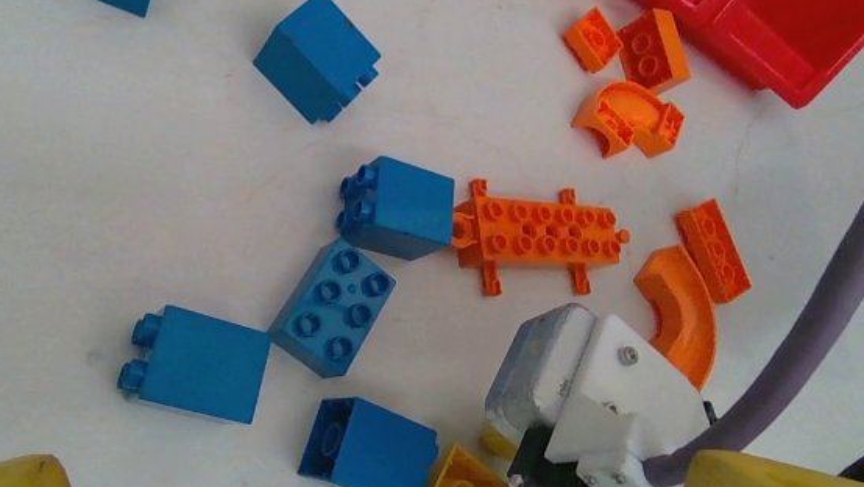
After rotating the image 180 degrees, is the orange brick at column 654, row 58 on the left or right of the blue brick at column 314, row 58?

Left

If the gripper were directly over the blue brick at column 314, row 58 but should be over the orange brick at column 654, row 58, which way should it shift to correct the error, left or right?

Right

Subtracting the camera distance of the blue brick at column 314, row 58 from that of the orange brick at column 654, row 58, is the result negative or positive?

Positive

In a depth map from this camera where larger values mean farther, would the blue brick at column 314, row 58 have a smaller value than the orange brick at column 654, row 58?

Yes

